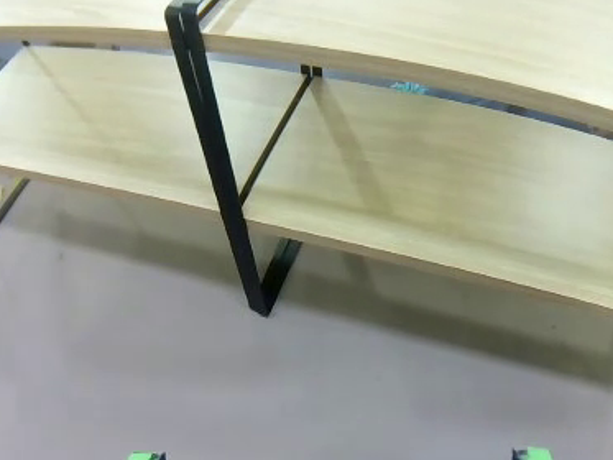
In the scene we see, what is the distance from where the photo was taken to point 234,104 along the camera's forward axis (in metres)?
0.591

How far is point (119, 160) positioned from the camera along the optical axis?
1.818ft

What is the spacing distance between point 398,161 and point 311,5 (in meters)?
0.196

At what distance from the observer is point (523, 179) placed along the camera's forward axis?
1.637 ft

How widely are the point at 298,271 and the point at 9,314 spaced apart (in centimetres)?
35.2

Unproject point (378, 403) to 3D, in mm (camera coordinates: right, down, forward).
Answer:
(69, 166, 552)

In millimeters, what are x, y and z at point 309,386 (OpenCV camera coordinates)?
(3, 153, 568)

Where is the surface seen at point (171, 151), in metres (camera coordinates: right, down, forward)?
(-0.128, -0.076, 0.555)

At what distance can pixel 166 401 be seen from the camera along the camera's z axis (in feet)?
1.869

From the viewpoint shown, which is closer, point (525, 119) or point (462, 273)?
point (462, 273)

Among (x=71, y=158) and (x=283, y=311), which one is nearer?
(x=71, y=158)

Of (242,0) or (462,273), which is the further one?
(462,273)

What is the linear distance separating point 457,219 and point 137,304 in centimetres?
36.5

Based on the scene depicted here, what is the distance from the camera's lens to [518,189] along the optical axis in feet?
1.616

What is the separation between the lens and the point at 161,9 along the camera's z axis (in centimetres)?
38.0

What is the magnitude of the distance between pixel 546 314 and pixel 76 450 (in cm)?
51.2

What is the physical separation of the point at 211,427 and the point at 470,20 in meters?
0.428

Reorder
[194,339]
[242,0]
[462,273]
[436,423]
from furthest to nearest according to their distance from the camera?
[194,339] → [436,423] → [462,273] → [242,0]

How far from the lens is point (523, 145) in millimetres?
525

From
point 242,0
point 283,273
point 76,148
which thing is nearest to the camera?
point 242,0

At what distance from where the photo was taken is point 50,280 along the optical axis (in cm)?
67.3

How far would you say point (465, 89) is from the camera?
1.044 ft

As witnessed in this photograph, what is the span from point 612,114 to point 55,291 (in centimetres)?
60.8
